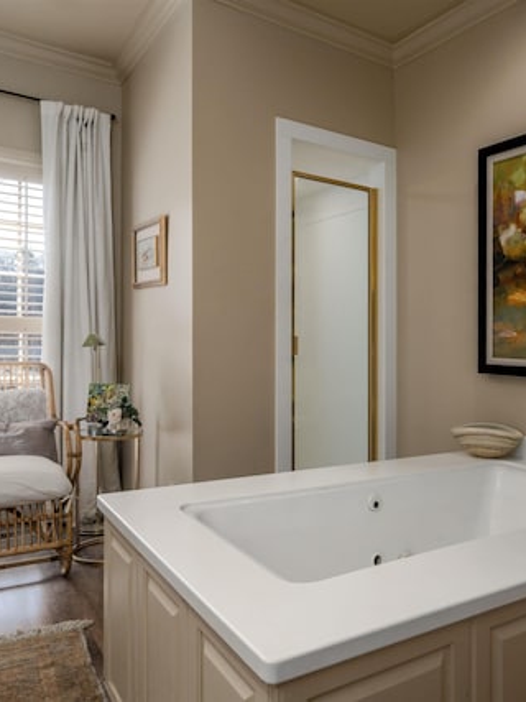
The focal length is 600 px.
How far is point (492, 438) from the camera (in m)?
2.670
